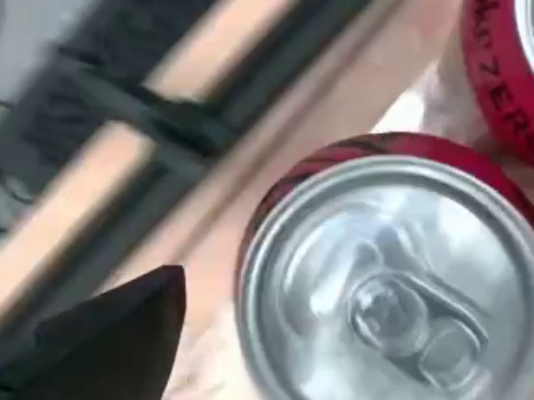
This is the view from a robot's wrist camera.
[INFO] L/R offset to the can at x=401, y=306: right by 0.2 cm
